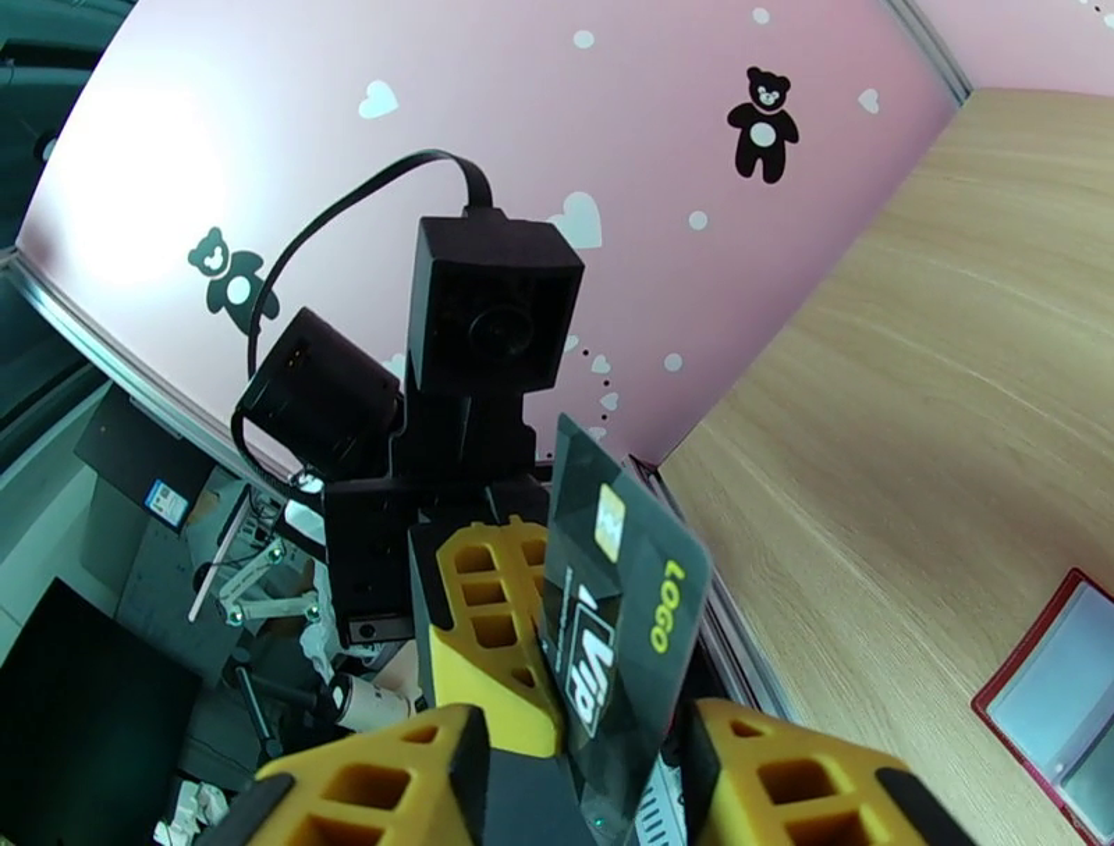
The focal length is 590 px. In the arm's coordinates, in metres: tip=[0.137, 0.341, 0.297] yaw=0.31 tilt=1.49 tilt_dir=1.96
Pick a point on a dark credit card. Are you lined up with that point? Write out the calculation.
Dark credit card: at (628, 573)
Where the gripper would land, going straight down: (970, 826)
Gap right in the picture ~ 0.020 m (measured parallel to the ground, though from here the point appears left of the landing spot)
Gap up in the picture ~ 0.014 m
Picture right, in the arm's axes = (cos(yaw), sin(yaw)) = (cos(0.31), sin(0.31)) = (0.952, 0.305)
Picture up, in the arm's axes = (-sin(yaw), cos(yaw)) = (-0.305, 0.952)
Move = gap right * picture right + gap up * picture up = 0.020 * (0.952, 0.305) + 0.014 * (-0.305, 0.952) = (0.015, 0.019) m
New position = tip + move = (0.137, 0.341) + (0.015, 0.019) = (0.152, 0.360) m
Length of the move = sqrt(0.015**2 + 0.019**2) = 0.024 m
Lined up (within 0.02 m)? 0.024 >= 0.02, so no
